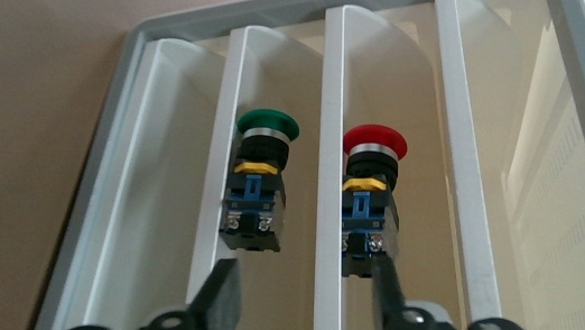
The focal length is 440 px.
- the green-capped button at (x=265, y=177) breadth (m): 0.030
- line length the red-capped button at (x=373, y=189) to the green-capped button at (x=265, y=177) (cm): 6.0
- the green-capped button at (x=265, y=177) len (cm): 8.0
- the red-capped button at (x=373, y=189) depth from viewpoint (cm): 22.0
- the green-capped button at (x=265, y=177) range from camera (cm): 23.7
